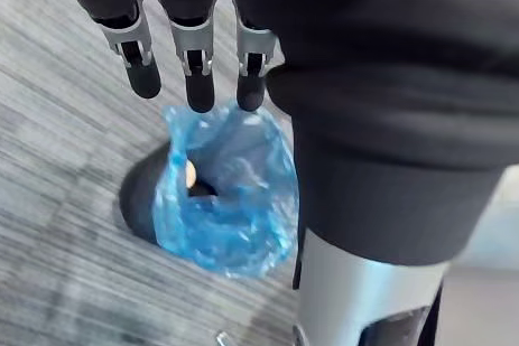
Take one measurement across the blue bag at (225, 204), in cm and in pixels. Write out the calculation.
True size ≈ 22.7 cm
Opposite edges: (225, 106), (225, 273)
Size in pixels = 273 − 106 = 167 px
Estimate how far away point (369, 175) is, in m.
0.061
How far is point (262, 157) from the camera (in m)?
0.572
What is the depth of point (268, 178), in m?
0.573
